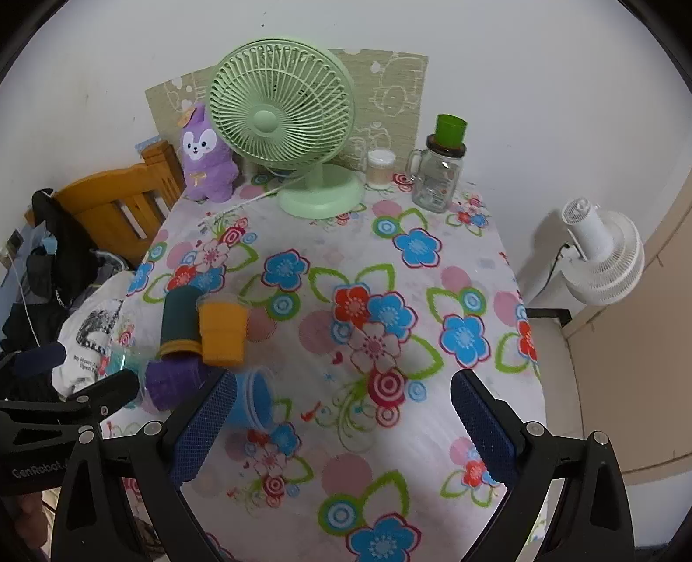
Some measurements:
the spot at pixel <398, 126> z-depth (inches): 20
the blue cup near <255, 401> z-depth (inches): 11
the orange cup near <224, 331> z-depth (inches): 12
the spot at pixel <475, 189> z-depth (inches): 22
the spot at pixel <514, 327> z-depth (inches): 14
